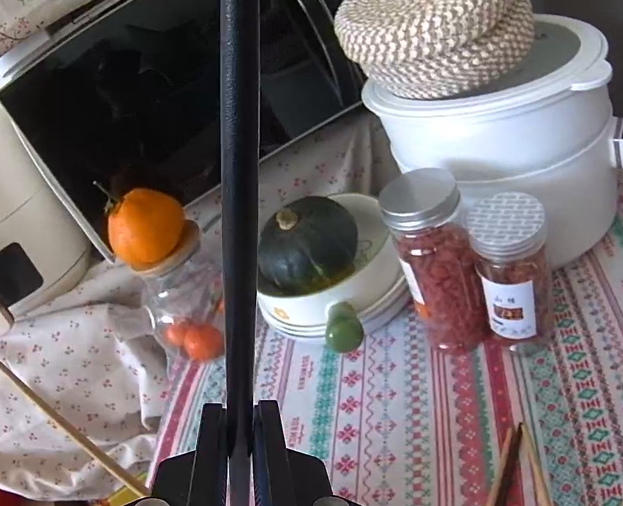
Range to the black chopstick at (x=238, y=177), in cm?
8.1cm.
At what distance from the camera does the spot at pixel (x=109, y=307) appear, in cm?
56.3cm.
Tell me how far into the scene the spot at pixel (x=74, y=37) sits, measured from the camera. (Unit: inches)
16.4in.
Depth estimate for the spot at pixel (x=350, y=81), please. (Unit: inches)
22.1in.
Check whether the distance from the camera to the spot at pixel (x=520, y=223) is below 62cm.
Yes.
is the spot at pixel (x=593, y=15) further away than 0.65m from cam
No.
